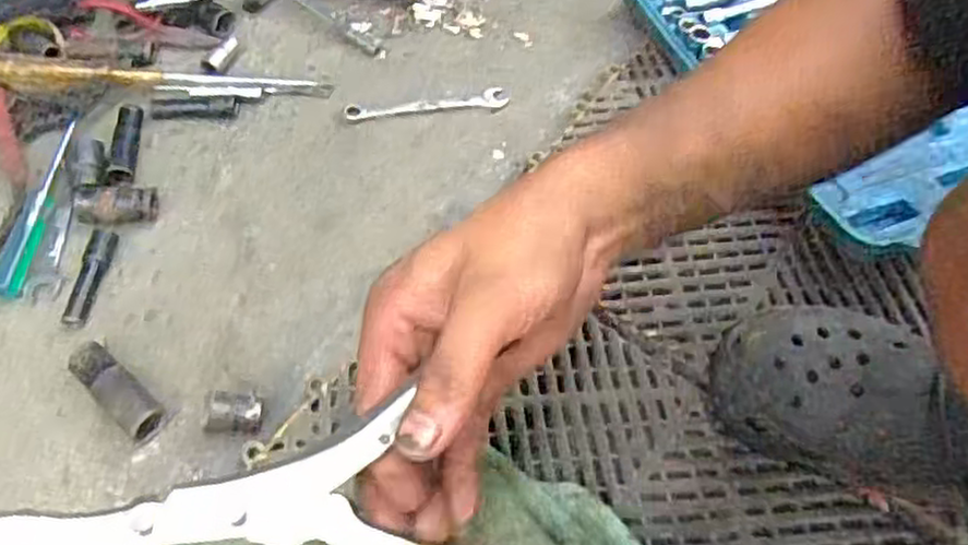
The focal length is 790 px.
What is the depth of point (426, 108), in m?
0.713
